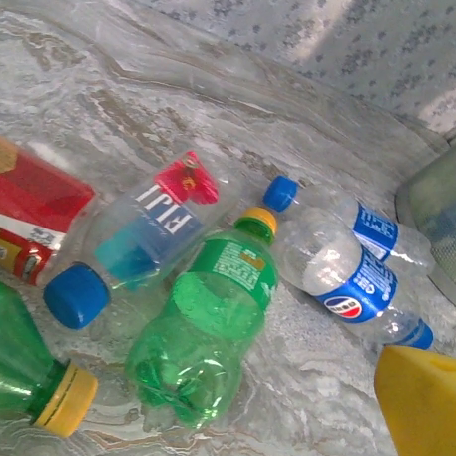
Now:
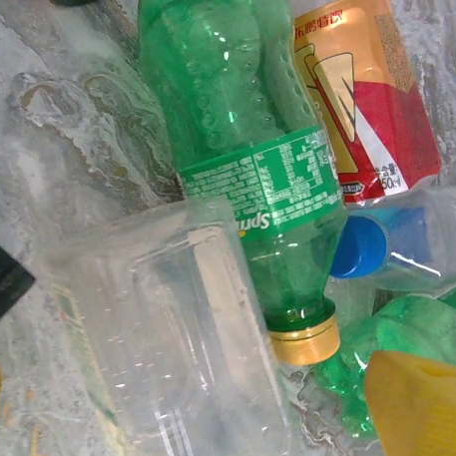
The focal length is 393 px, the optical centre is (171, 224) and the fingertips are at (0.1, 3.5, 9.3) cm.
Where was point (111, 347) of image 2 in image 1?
out of view
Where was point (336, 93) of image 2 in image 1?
out of view
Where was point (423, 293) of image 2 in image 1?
[180, 273]
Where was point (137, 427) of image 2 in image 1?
out of view
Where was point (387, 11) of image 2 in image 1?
out of view
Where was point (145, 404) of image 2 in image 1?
out of view
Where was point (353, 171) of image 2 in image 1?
[19, 250]
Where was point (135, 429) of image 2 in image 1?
out of view
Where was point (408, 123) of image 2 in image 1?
[30, 189]
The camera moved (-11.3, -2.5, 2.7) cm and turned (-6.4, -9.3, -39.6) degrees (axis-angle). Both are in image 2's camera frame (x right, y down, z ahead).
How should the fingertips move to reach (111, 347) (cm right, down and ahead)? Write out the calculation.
In image 1: out of view, so can't triangulate
Estimated depth ≈ 10.6 cm
Right of the camera = (x - centre x) * depth / focal length = (111 - 171) * 10.6 / 393 = -1.6 cm
Down from the camera = (y - centre y) * depth / focal length = (347 - 224) * 10.6 / 393 = 3.3 cm
From the fingertips = (right, down, depth) - fingertips = (-1.6, 3.3, 10.6) - (0.1, 3.5, 9.3) = (-1.7, -0.2, 1.3) cm
Between the fingers? maybe
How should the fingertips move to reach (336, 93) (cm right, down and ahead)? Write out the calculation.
In image 1: out of view, so can't triangulate
Estimated depth ≈ 17.4 cm
Right of the camera = (x - centre x) * depth / focal length = (336 - 171) * 17.4 / 393 = 7.3 cm
Down from the camera = (y - centre y) * depth / focal length = (93 - 224) * 17.4 / 393 = -5.8 cm
From the fingertips = (right, down, depth) - fingertips = (7.3, -5.8, 17.4) - (0.1, 3.5, 9.3) = (7.2, -9.3, 8.1) cm
Between the fingers? no
